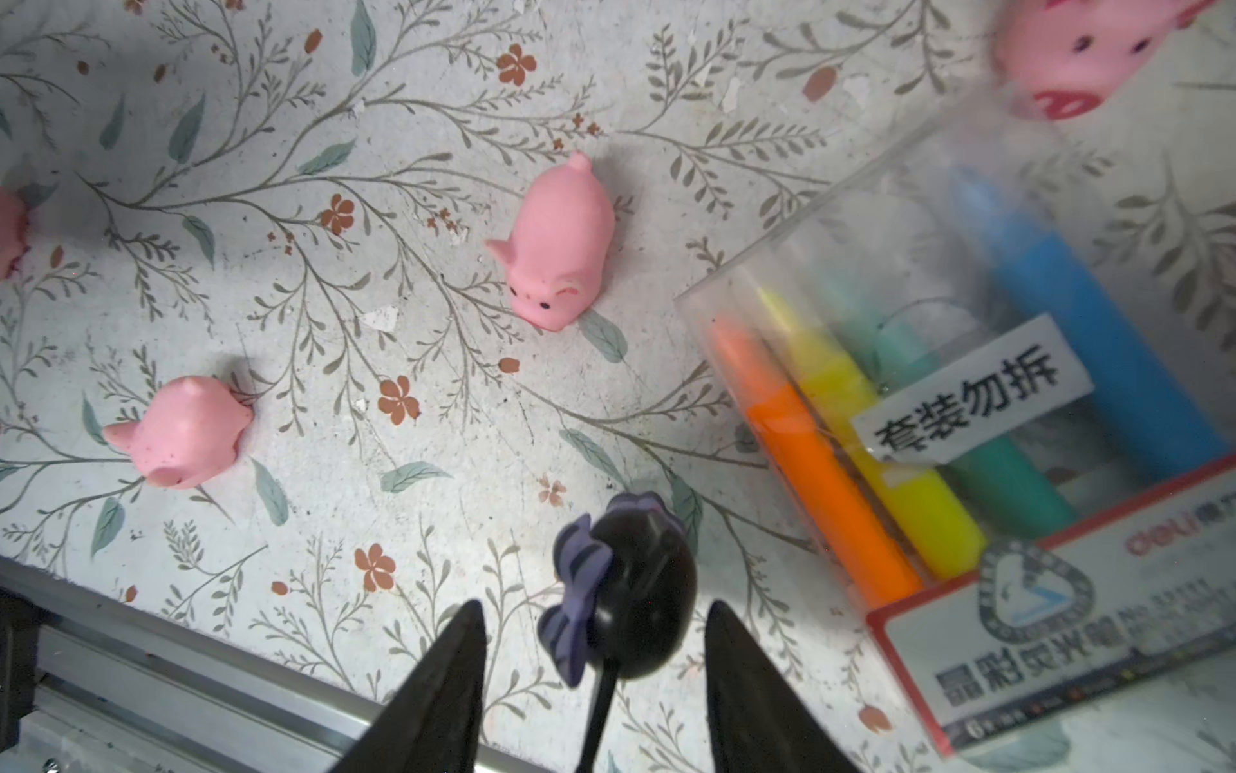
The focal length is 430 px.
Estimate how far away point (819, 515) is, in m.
0.123
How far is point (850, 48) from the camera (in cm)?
13.0
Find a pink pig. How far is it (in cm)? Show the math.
Pixel: (551, 256)
Edge pixels: (511, 306), (604, 189)
Span in the image = √((604 - 511)² + (306 - 189)²) = 149 px
Actual span ≈ 4.3 cm
Distance = focal length × actual span / span in the image = 430 × 4.3 / 149 = 12.4 cm
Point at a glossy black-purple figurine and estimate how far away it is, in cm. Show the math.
Pixel: (624, 562)
Edge pixels: (541, 617), (679, 645)
Span in the image = √((679 - 541)² + (645 - 617)²) = 141 px
Actual span ≈ 3.2 cm
Distance = focal length × actual span / span in the image = 430 × 3.2 / 141 = 9.8 cm
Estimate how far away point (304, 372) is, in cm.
17.9
